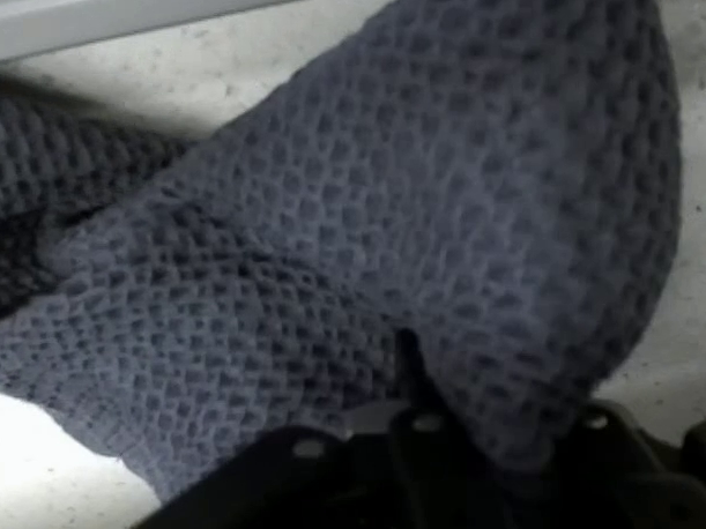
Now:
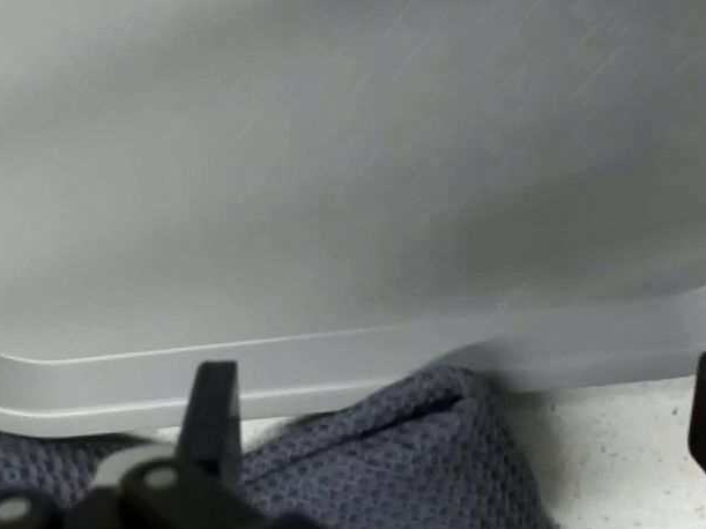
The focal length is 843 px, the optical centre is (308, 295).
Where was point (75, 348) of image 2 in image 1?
out of view
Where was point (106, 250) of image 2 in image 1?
out of view
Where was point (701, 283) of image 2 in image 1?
out of view
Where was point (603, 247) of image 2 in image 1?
out of view
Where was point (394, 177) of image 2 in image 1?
out of view
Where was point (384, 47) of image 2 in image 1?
out of view
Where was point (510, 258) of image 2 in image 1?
out of view
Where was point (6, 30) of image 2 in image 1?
out of view
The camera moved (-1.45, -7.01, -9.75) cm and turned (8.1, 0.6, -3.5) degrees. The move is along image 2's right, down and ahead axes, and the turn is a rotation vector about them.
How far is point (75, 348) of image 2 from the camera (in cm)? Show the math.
Match in image 1: out of view, so can't triangulate
Depth ≈ 27.7 cm
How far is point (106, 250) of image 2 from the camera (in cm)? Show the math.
Match in image 1: out of view, so can't triangulate
Depth ≈ 25.5 cm
